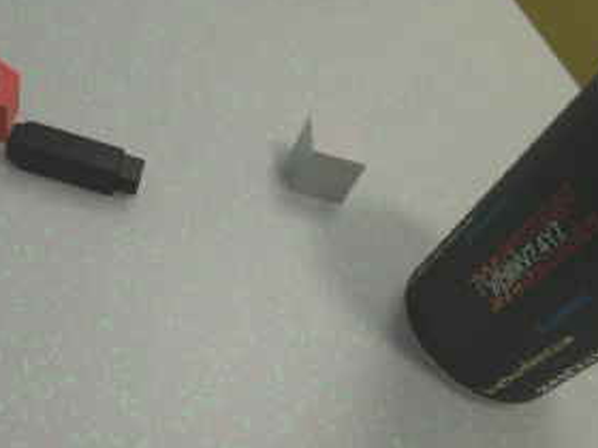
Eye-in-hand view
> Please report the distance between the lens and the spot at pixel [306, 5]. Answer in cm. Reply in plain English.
In camera coordinates, the spot at pixel [306, 5] has a depth of 37.7 centimetres.
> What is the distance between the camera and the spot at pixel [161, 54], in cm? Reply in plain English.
Relative to the camera, the spot at pixel [161, 54] sits at a depth of 29.0 centimetres.
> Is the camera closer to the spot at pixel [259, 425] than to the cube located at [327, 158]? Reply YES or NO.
YES
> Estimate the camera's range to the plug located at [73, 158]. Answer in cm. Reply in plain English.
From where the picture was taken, the plug located at [73, 158] is about 20.7 centimetres away.
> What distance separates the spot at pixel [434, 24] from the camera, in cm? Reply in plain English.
Looking through the camera, the spot at pixel [434, 24] is about 42.6 centimetres away.
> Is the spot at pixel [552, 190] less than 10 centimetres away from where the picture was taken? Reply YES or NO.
NO
